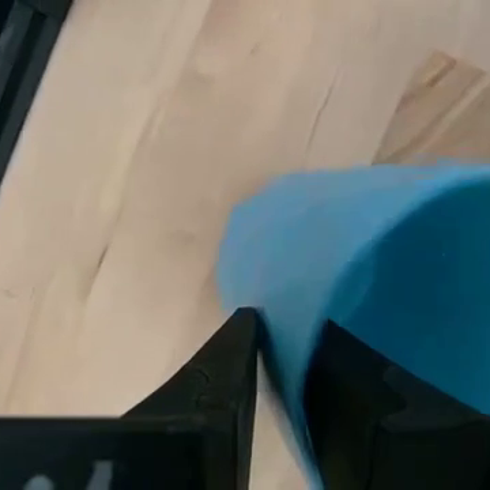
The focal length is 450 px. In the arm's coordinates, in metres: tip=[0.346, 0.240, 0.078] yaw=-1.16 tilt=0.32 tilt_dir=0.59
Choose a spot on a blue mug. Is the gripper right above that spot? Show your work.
Blue mug: at (456, 259)
Going straight down, the gripper lands at: (280, 324)
Offset right in the picture: about 0.055 m
Offset up in the picture: about 0.014 m
Picture right, in the arm's axes = (cos(yaw), sin(yaw)) = (cos(-1.16), sin(-1.16)) = (0.399, -0.917)
Picture up, in the arm's axes = (-sin(yaw), cos(yaw)) = (0.917, 0.399)
Move = offset right * picture right + offset up * picture up = 0.055 * (0.399, -0.917) + 0.014 * (0.917, 0.399) = (0.035, -0.045) m
Target = tip + move = (0.346, 0.240) + (0.035, -0.045) = (0.381, 0.195) m
Length of the move = sqrt(0.035^2 + (-0.045)^2) = 0.057 m
Lined up (within 0.02 m)? 0.057 >= 0.02, so no
